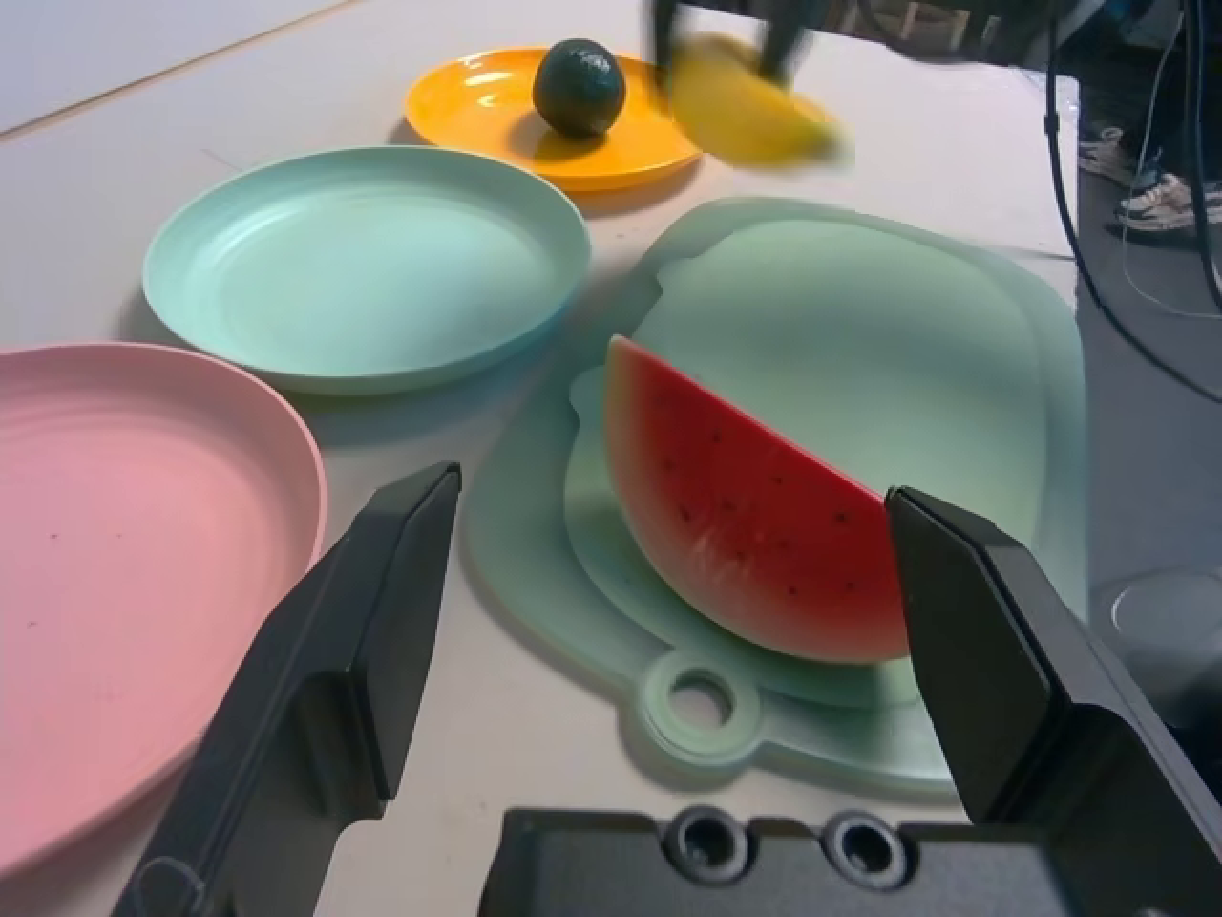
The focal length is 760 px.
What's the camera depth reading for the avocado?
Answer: Approximately 46.6 centimeters.
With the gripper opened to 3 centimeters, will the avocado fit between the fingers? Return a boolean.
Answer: False
